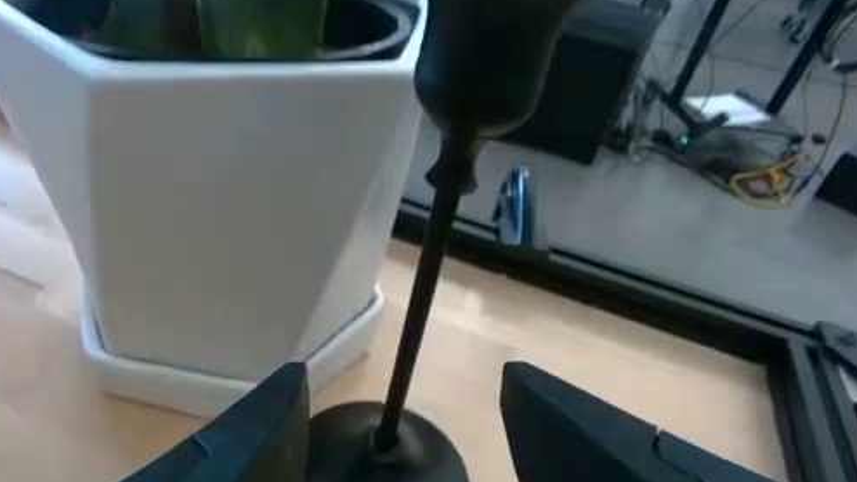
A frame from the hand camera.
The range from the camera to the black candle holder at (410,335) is 14.7 cm.
